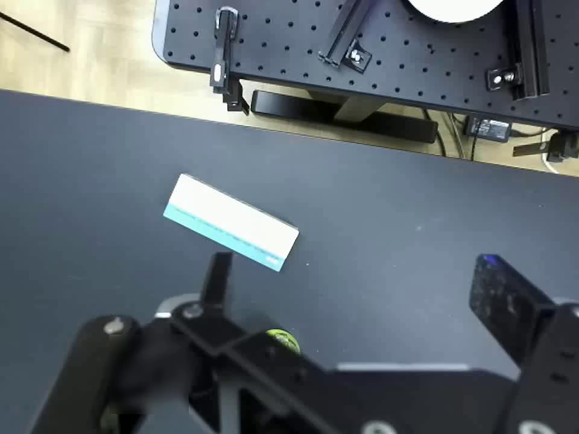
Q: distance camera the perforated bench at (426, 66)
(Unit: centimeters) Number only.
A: 65.2
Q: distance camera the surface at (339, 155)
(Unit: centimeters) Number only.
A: 72.6
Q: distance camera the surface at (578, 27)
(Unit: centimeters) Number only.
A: 64.6
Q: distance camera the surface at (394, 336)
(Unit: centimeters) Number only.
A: 75.8
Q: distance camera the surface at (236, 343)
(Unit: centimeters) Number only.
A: 9.5
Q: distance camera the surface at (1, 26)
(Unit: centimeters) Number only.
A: 179.7
